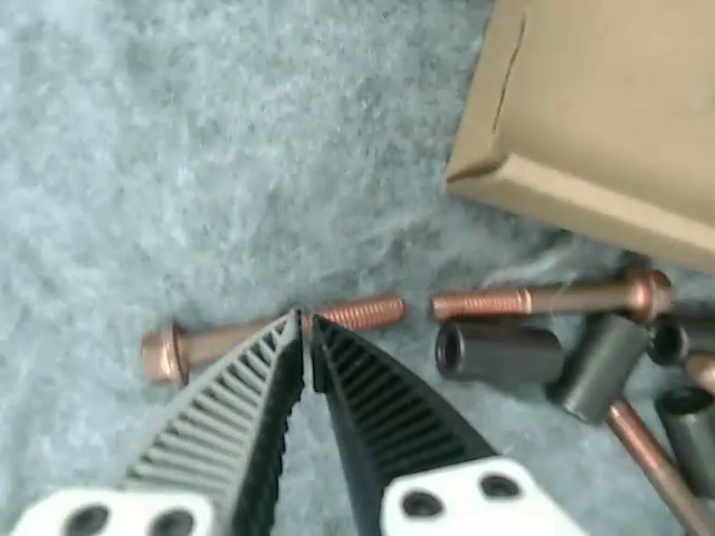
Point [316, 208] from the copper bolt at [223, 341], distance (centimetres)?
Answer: About 4.7 centimetres.
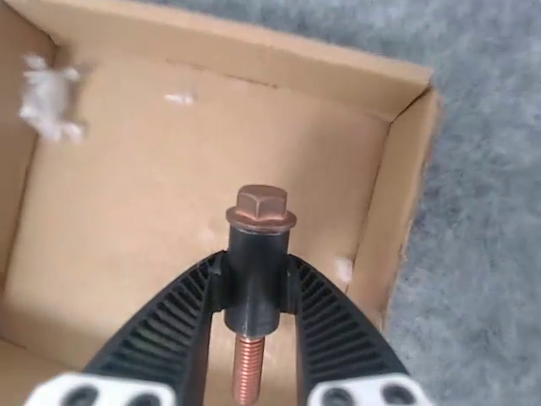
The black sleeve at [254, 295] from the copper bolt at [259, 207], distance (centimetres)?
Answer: About 2.7 centimetres.
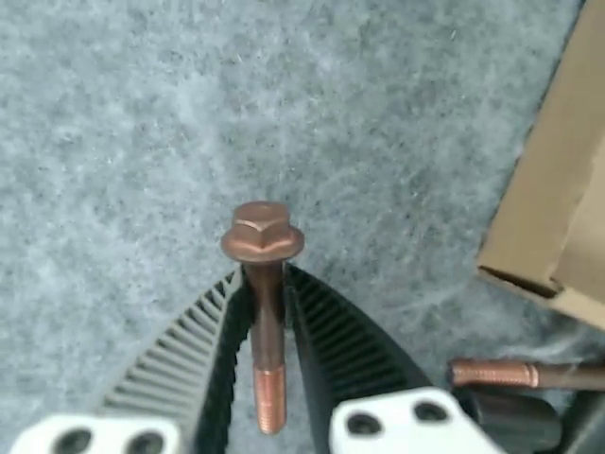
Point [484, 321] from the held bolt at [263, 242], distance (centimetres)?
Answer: About 9.2 centimetres.
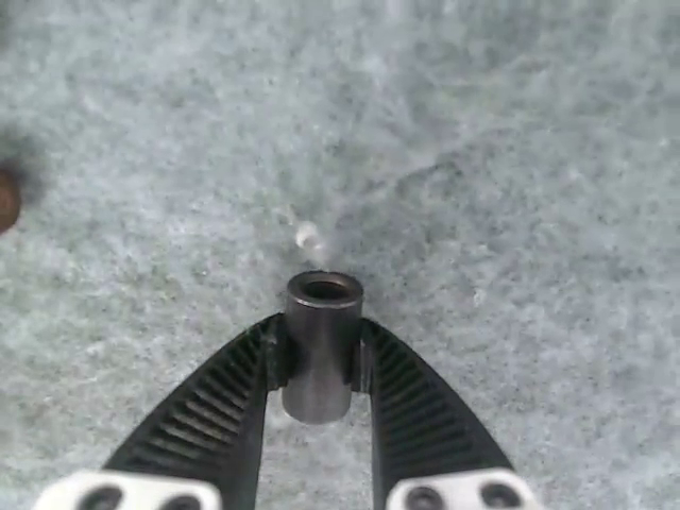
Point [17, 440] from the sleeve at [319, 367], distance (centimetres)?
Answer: About 10.0 centimetres.
